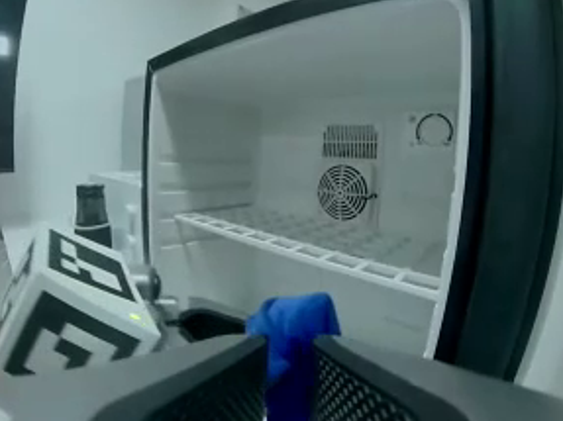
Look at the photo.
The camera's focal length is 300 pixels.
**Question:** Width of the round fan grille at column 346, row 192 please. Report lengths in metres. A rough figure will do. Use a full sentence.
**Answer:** To grasp the round fan grille at column 346, row 192, the gripper must open about 0.08 m.

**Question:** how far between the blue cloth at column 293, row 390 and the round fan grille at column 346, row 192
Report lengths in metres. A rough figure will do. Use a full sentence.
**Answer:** The real-world distance between the blue cloth at column 293, row 390 and the round fan grille at column 346, row 192 is approximately 0.34 m.

